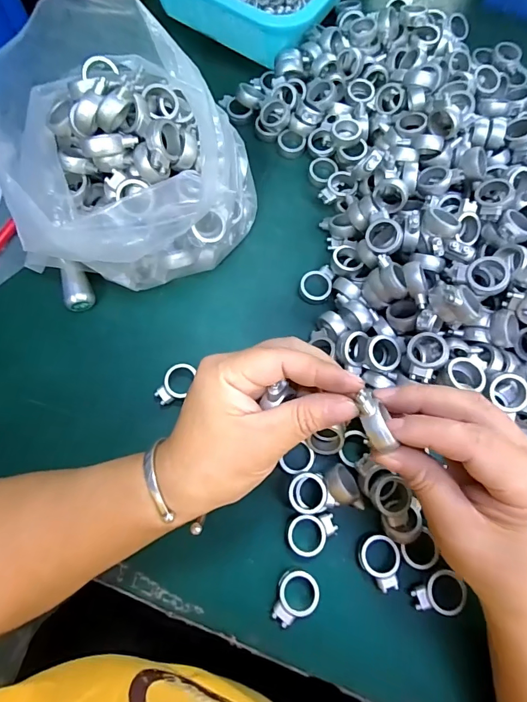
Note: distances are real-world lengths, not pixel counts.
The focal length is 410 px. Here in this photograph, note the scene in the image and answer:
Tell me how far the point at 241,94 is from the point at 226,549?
1.214 feet

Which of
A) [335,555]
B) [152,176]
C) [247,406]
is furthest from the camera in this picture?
[335,555]

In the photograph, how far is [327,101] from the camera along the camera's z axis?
342mm

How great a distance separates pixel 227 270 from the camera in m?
0.330

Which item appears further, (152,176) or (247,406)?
(152,176)

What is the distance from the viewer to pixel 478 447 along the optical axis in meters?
0.191

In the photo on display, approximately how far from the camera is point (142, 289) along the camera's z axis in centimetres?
32.1

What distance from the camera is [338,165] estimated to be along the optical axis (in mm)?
352

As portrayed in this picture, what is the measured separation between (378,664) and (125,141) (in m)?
0.367

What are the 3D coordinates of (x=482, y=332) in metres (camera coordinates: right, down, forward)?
(0.156, -0.015, 0.293)

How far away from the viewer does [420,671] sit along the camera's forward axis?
0.277m

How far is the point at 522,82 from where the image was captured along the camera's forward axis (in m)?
0.378

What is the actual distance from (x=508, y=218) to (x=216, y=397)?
0.251 m

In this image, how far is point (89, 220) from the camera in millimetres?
265

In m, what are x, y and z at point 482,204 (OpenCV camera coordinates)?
(0.165, -0.112, 0.302)

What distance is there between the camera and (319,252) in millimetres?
336

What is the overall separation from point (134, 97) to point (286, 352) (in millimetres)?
189

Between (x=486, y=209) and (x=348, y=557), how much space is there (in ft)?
0.882

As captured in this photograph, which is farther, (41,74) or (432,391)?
(41,74)

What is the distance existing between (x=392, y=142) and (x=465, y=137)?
0.182 ft

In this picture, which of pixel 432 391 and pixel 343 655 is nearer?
pixel 432 391

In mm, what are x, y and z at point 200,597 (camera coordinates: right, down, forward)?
(-42, 162, 284)

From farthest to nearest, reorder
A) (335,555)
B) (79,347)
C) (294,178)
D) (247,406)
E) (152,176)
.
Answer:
(294,178) > (79,347) > (335,555) > (152,176) > (247,406)
